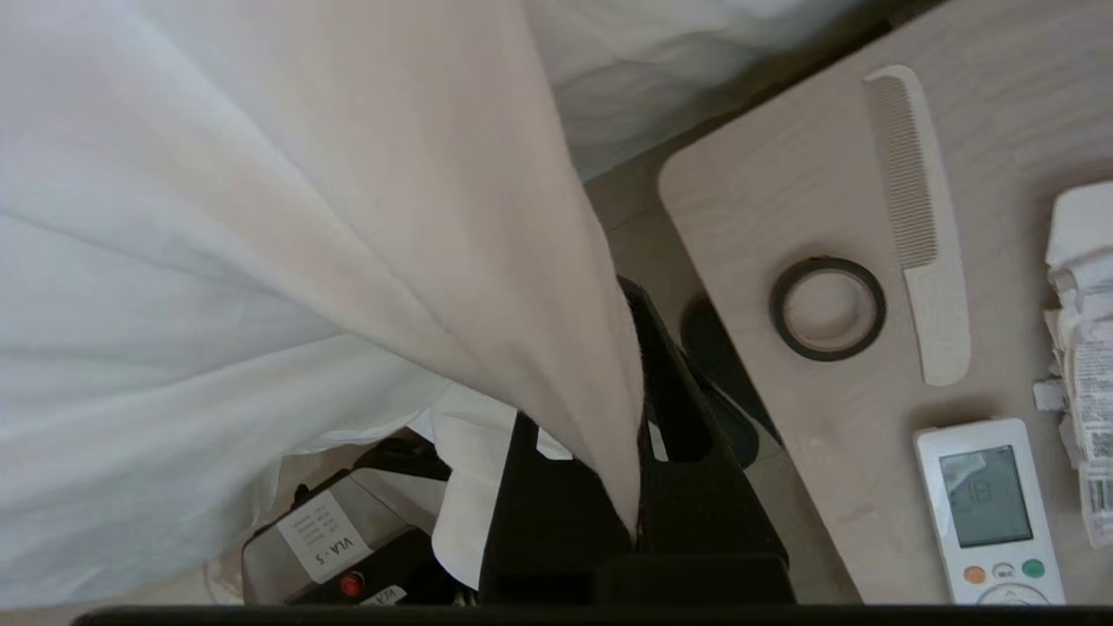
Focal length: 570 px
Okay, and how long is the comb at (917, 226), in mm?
Estimated 181 mm.
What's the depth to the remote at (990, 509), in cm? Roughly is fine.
Close to 33 cm.
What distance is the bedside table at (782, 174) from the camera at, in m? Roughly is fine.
0.32 m from the camera.
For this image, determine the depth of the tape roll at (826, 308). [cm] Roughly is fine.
Depth: 32 cm.
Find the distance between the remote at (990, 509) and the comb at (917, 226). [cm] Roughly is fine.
approx 18 cm
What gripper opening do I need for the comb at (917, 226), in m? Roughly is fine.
Approximately 0.03 m.
